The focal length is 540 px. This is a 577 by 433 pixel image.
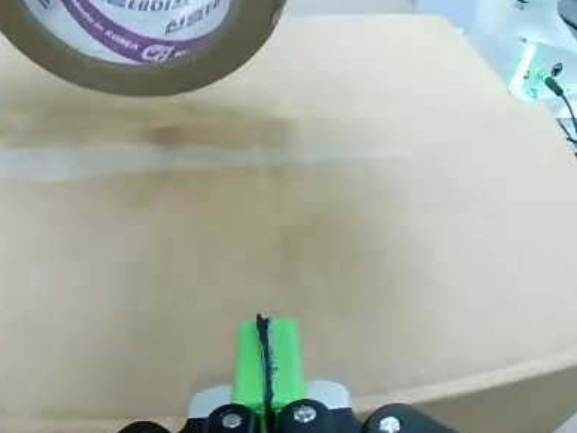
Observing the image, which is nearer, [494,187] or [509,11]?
[494,187]

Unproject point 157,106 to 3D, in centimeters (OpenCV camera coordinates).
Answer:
(-6.2, -5.2, 24.8)

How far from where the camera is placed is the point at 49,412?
14.4 cm

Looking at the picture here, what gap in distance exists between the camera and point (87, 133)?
232 mm

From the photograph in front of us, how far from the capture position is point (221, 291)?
172 mm

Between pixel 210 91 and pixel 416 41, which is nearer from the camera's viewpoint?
pixel 210 91

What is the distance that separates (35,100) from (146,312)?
0.149 m

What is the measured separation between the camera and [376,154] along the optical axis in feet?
0.772

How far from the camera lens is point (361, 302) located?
0.607ft

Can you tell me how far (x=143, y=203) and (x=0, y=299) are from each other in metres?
0.063

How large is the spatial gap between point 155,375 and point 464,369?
10.1cm

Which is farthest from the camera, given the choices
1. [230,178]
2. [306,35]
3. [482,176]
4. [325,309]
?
[306,35]

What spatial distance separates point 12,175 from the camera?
0.199 metres

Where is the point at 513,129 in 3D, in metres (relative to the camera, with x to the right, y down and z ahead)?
(0.116, -0.043, 0.257)

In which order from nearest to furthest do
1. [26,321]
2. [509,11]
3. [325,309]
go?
[26,321], [325,309], [509,11]

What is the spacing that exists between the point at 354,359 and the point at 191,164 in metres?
0.103

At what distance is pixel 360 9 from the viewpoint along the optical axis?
562 millimetres

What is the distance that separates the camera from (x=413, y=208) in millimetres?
217

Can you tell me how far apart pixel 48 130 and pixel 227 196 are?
10.0cm

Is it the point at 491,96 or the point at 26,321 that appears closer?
the point at 26,321

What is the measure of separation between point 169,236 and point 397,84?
0.503 feet

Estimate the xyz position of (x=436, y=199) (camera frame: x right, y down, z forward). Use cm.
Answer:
(6.2, -0.7, 22.1)

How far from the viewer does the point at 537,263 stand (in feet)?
0.660
